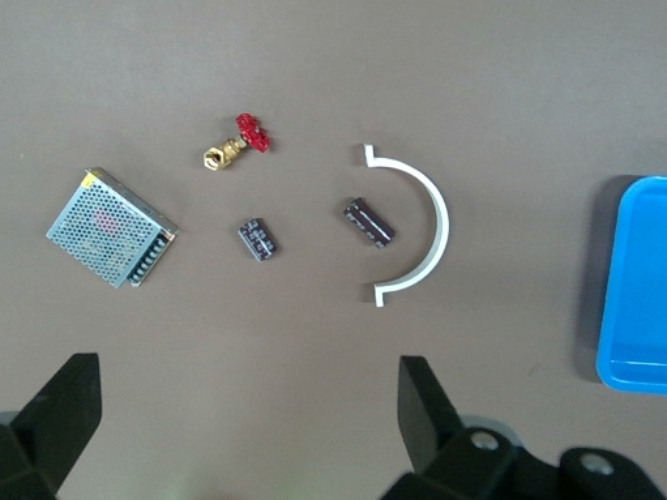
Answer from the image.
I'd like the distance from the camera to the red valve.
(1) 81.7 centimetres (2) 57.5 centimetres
2
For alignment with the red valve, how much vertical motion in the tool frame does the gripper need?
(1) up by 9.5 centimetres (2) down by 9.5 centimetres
1
